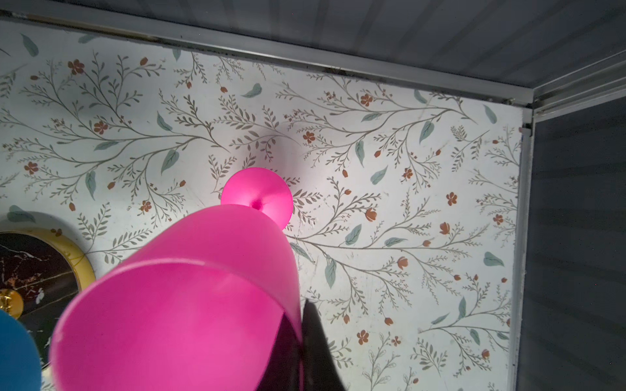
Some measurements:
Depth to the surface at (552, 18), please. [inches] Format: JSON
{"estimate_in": 9.1}
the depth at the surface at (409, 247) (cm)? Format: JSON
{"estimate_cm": 29.8}
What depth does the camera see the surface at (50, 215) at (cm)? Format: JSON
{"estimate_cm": 26.4}
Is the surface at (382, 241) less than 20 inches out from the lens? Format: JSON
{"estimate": true}
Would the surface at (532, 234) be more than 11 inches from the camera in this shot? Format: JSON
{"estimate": true}
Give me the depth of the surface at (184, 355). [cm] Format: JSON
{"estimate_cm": 10.8}
